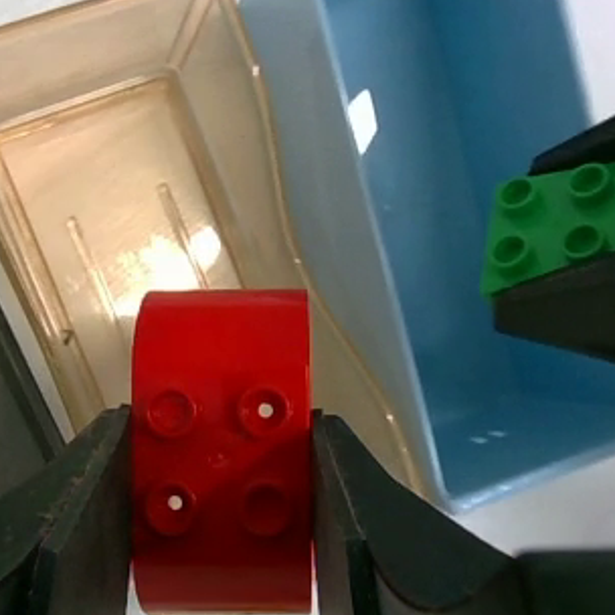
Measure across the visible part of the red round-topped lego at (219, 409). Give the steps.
Physical size ≈ 5.7 cm
Edges: (218, 292), (222, 612)
Size in the image = √((222 - 218)² + (612 - 292)²) = 320 px
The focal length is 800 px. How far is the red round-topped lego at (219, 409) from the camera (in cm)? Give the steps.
Distance from the camera = focal length · physical size / size in the image = 800 · 5.7 / 320 = 14.2 cm
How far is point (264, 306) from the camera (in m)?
0.14
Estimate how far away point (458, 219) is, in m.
0.29
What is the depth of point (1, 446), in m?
0.25
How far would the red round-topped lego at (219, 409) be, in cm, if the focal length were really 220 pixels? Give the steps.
Distance from the camera = focal length · physical size / size in the image = 220 · 5.7 / 320 = 3.9 cm
